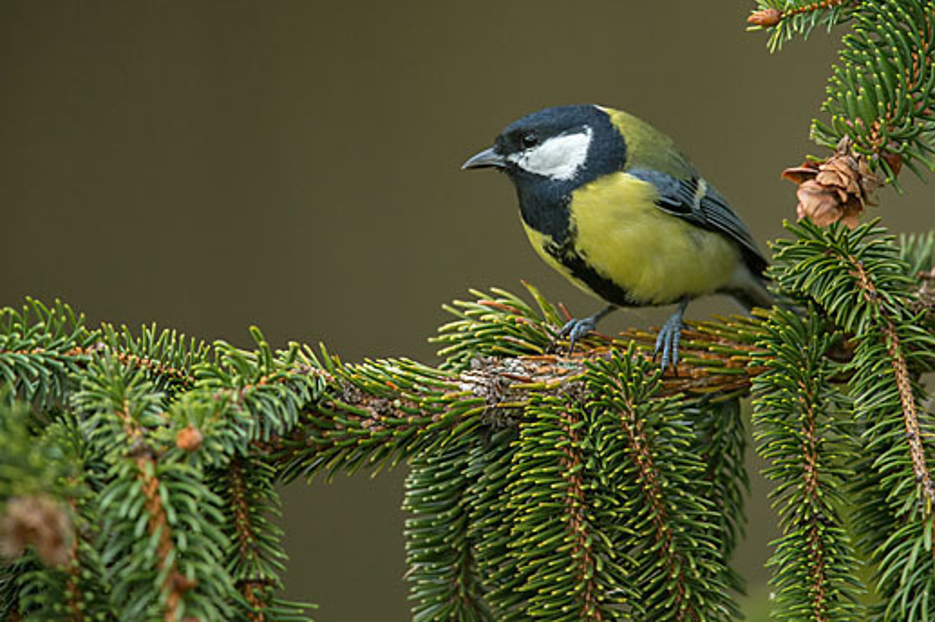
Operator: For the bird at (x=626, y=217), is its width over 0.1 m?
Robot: no
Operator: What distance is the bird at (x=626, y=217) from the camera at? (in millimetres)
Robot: 434 mm
